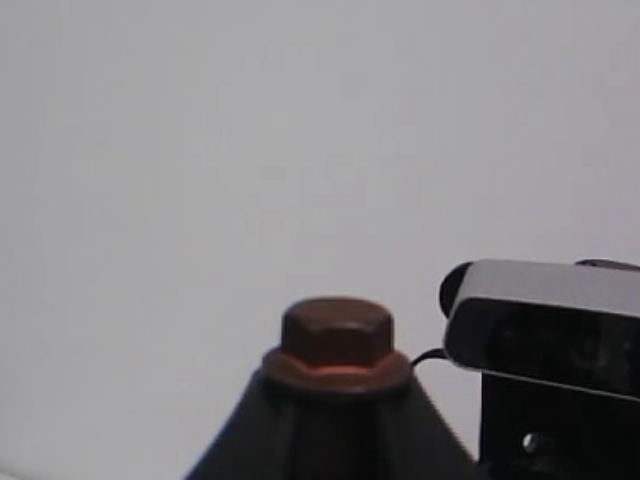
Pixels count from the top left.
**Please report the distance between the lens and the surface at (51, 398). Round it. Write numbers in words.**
twenty-seven inches

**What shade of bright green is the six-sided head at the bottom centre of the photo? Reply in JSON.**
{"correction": "The six-sided head is not green", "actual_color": "reddish-brown"}

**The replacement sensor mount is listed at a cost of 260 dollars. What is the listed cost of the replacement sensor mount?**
The replacement sensor mount is listed at 260 dollars.

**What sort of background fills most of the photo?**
A plain, pale grey background

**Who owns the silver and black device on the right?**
The photo can't show that

